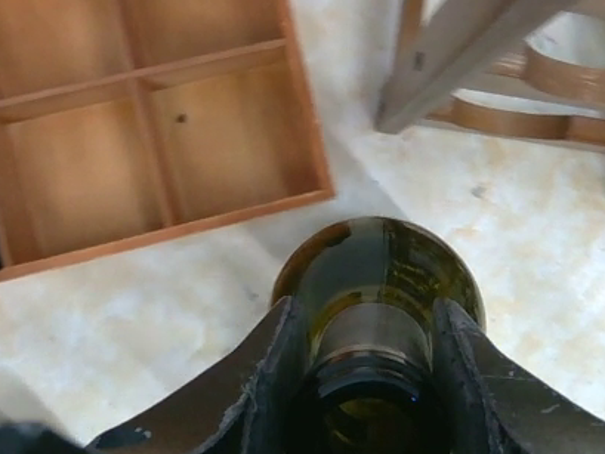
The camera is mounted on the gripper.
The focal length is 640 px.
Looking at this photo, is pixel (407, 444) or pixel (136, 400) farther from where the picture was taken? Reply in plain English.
Looks like pixel (136, 400).
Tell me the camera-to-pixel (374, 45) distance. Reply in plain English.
It's roughly 39.3 cm from the lens.
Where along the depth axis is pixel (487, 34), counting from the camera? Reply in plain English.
It's roughly 17.7 cm from the lens.
